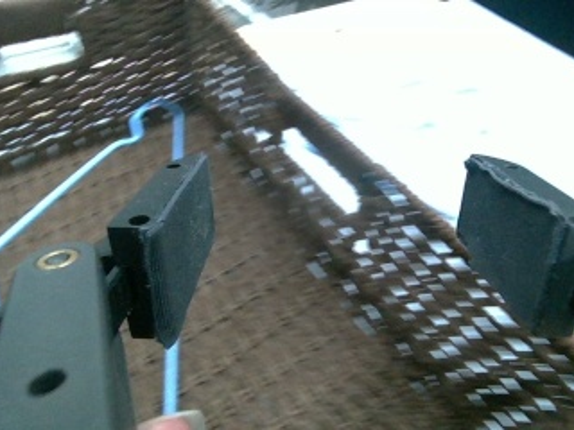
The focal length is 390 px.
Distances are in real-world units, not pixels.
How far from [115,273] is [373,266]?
0.586 ft

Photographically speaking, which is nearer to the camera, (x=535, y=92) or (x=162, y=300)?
(x=162, y=300)

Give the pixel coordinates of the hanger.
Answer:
(76, 181)

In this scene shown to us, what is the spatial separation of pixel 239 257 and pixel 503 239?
217 millimetres

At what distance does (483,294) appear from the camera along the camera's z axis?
176 mm

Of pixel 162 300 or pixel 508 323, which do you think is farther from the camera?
pixel 508 323

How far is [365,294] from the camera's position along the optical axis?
0.26m

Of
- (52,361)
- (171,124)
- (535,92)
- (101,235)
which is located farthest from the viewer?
(535,92)

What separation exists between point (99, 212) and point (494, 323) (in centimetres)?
27.6

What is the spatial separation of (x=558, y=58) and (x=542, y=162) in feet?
0.90

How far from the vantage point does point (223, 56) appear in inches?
11.80

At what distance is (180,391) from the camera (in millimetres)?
230

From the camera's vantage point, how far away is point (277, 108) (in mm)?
262

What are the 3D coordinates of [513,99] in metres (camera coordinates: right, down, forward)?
(0.285, -0.146, 0.469)

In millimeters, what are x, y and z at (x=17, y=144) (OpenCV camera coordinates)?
(-214, -56, 322)

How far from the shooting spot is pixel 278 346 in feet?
0.82

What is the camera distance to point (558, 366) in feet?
0.51

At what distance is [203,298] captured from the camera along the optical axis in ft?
0.88
